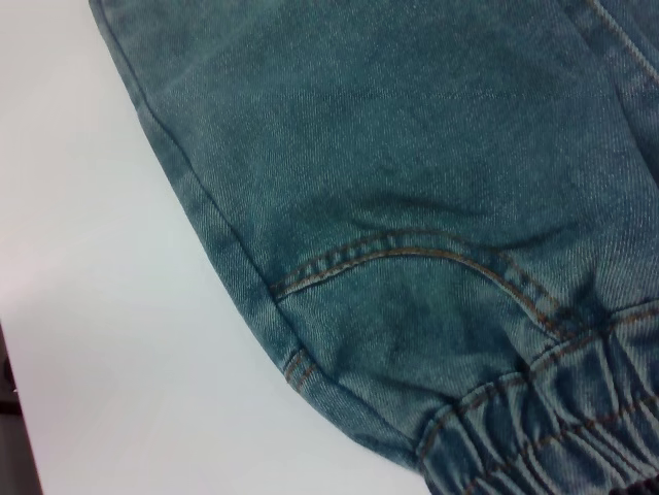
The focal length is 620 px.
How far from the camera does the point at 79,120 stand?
0.305 meters

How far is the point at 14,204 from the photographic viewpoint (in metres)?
0.301

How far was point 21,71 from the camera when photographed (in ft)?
1.076

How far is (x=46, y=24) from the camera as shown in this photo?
33.3 cm

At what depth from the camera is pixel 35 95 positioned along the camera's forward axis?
0.320 meters

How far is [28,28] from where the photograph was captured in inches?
13.27

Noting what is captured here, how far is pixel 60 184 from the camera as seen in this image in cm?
29.7
